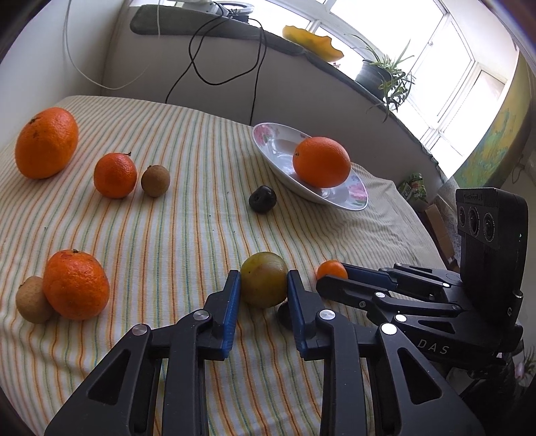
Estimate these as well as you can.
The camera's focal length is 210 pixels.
[request] If a push sent the green-yellow round fruit at (263,280) sliding away from the tangerine at (115,175), which direction would it head from the camera's viewpoint, right or left? Format: JSON
[reply] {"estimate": "right"}
[request] If a box is put right beside the tangerine at (115,175) on its right-hand side in the picture, is it horizontally closer to the green-yellow round fruit at (263,280) than the tangerine at (115,175) is? Format: JSON
[reply] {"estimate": "yes"}
